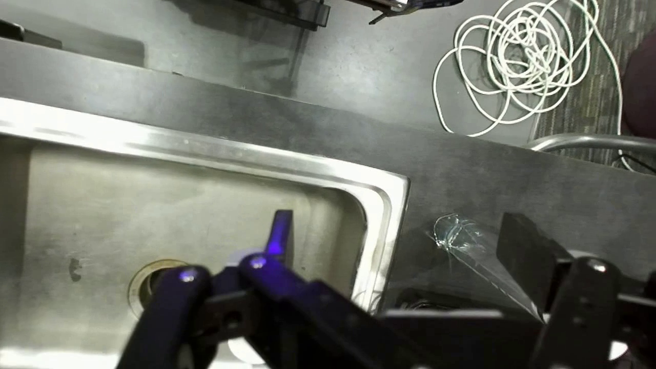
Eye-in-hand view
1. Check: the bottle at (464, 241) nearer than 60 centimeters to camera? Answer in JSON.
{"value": true}
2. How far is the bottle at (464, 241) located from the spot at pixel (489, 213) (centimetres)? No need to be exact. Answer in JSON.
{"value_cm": 9}
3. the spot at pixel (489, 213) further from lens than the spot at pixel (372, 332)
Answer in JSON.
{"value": true}
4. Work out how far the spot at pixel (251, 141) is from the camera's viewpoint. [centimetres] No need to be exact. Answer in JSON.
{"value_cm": 42}
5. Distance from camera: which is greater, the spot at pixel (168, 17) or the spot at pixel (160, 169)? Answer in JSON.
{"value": "spot at pixel (168, 17)"}
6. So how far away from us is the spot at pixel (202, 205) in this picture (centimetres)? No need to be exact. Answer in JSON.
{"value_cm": 55}
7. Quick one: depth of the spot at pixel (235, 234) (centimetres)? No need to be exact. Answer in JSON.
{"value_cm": 56}
